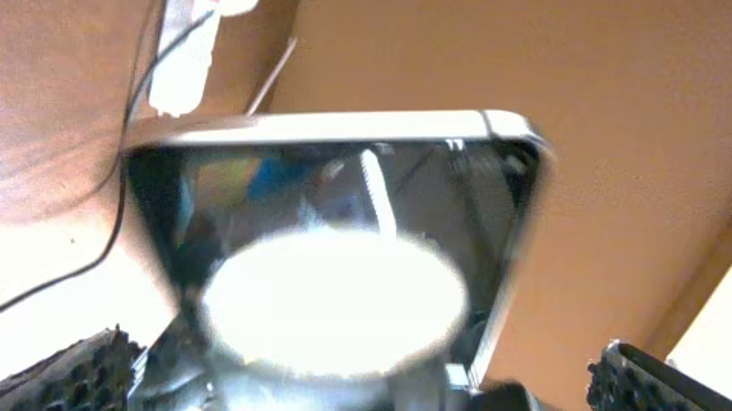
Input: I'd like the distance from the camera to the surface at [636, 160].
Output: 770 millimeters
Input: Less than 1700 millimeters from the camera: is that where the surface at [722, 209] is?
Output: Yes
Input: Looking at this photo, what's the depth of the surface at [387, 111]?
Output: 814 millimeters
Input: Ranking the surface at [74, 105] and the surface at [642, 112] by distance from the camera, which comes out farther?
Output: The surface at [642, 112]
Input: How far off is the surface at [72, 236] from whoever took this picture?
Output: 404 millimeters
